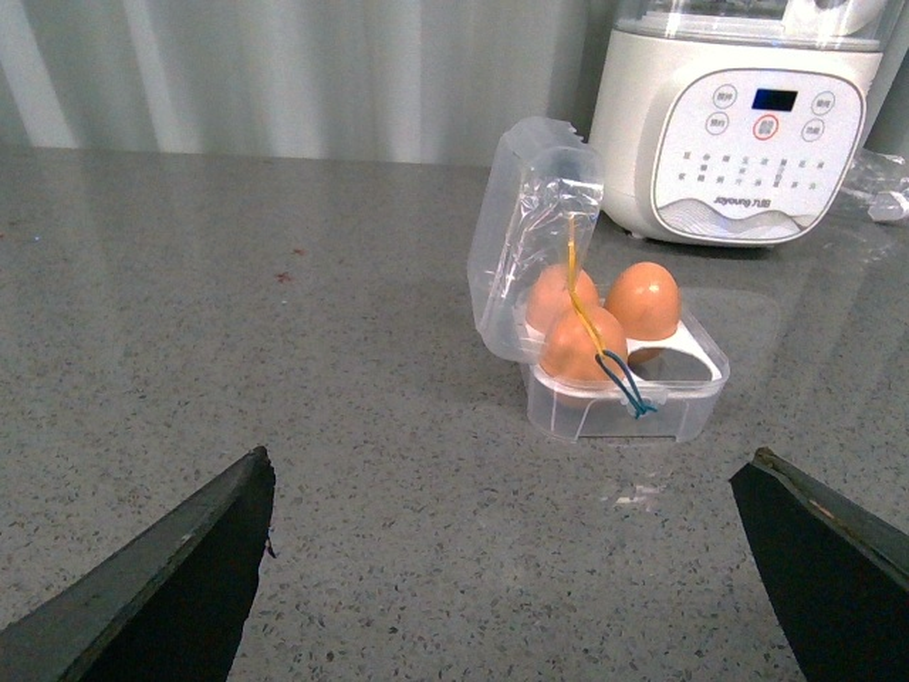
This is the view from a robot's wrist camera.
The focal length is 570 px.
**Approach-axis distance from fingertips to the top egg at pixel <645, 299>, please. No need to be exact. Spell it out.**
nineteen centimetres

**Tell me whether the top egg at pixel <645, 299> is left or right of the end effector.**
right

